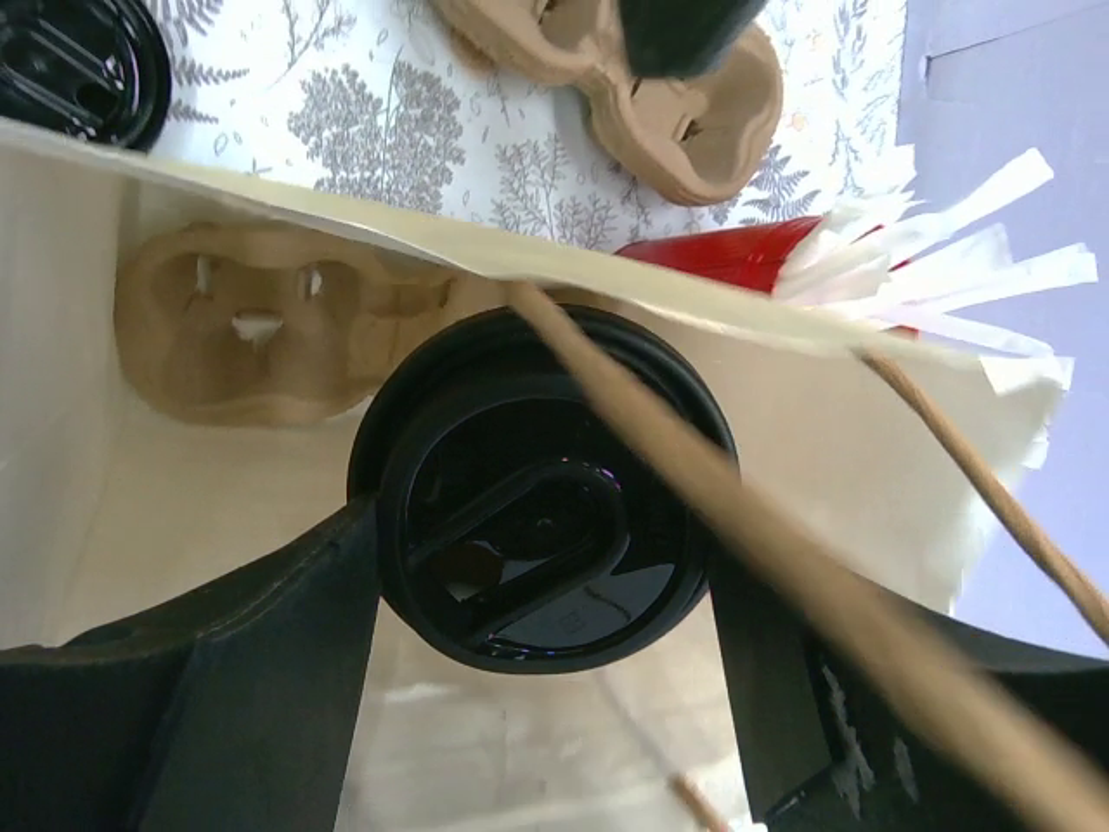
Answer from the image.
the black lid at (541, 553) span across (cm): 7.9
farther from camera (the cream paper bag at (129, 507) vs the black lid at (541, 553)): cream paper bag
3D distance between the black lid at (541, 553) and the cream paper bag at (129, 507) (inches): 9.3
